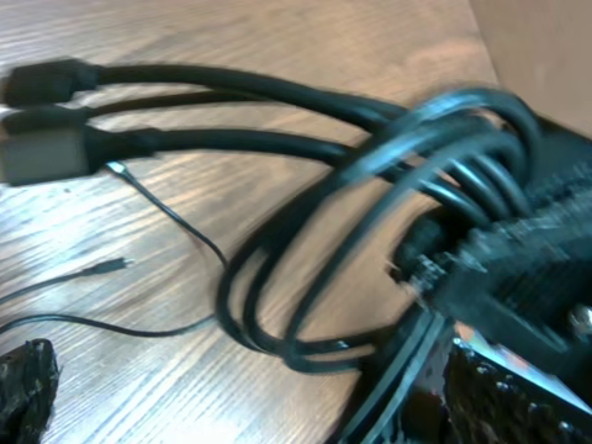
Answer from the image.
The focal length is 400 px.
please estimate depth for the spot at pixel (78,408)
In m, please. 0.313 m
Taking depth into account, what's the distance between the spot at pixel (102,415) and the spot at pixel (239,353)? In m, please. 0.137 m
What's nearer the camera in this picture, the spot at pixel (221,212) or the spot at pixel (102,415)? the spot at pixel (102,415)
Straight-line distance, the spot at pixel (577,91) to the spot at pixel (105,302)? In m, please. 0.805 m
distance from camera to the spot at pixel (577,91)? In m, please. 0.724 m
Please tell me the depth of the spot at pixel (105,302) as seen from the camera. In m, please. 0.335 m
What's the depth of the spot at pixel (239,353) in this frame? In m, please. 0.406 m
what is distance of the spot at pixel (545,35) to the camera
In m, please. 0.716 m
